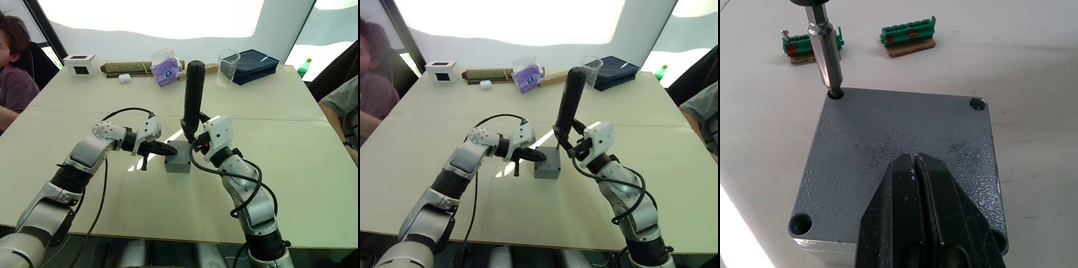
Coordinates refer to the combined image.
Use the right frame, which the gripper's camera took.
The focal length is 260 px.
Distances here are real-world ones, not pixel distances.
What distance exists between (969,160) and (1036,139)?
0.089 m

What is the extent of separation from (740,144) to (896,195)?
0.142 metres

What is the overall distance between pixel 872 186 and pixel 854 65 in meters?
0.140

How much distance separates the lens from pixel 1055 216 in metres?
0.147

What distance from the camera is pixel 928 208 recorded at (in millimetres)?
67

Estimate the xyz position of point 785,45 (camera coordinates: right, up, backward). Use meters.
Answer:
(-0.089, 0.070, -0.203)

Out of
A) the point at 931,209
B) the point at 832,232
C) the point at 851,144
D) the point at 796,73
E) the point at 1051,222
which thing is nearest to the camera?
the point at 931,209

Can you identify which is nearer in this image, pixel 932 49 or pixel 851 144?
pixel 851 144

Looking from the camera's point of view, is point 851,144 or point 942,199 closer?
point 942,199

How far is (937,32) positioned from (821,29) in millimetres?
164

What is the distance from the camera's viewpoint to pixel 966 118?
12.6 cm

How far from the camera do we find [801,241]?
0.091 m

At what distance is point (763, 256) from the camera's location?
0.424ft

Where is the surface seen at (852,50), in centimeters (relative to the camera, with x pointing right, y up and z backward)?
(-4.0, 7.2, -22.6)

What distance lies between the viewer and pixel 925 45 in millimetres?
227

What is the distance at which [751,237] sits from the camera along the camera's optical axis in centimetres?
13.4

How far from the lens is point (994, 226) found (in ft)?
0.310
